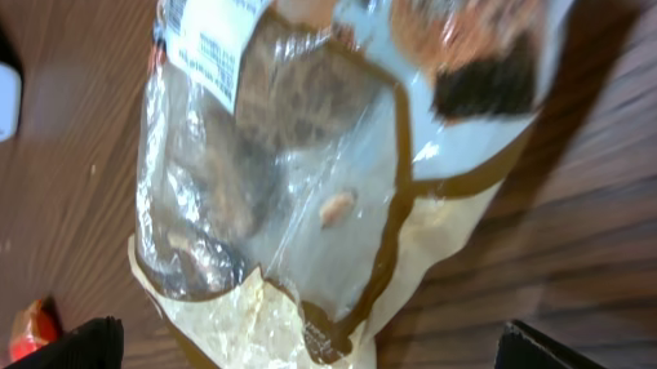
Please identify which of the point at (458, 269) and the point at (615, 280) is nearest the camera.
the point at (615, 280)
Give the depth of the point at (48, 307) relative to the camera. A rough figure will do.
about 16 inches
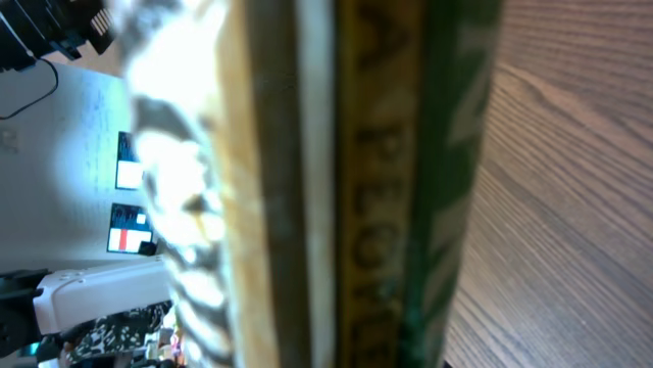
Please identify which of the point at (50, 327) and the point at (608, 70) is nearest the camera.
the point at (608, 70)
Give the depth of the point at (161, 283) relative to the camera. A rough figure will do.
about 17 inches
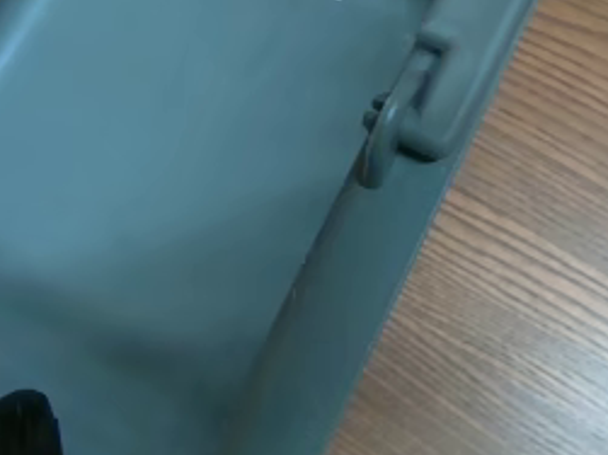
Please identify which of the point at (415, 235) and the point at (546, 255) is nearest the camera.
the point at (415, 235)
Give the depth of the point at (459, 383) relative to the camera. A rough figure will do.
about 15 inches
